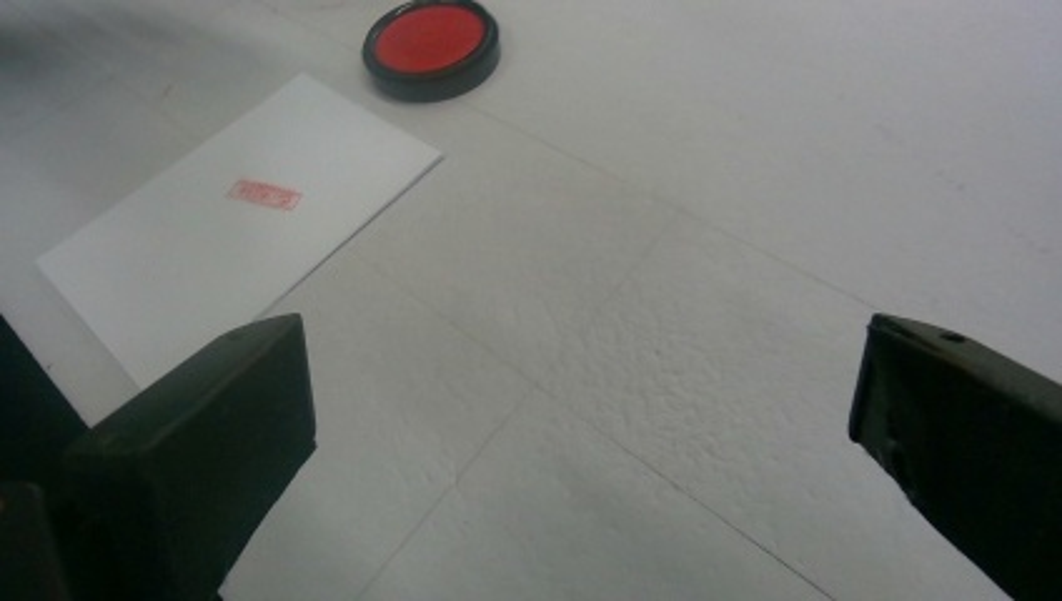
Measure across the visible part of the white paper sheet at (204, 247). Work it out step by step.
True size ~ 14.7 cm
Edges: (91, 327), (383, 122)
Size in pixels = sqrt((383 - 91)**2 + (327 - 122)**2) = 357 px
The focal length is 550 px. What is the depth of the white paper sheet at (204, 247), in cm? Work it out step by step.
Depth = focal length * true size / size in pixels = 550 * 14.7 / 357 = 22.6 cm
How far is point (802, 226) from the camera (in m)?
0.207
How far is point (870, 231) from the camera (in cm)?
20.3
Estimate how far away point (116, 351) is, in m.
0.206
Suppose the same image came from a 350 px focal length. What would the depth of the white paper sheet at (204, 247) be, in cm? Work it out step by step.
Depth = focal length * true size / size in pixels = 350 * 14.7 / 357 = 14.4 cm
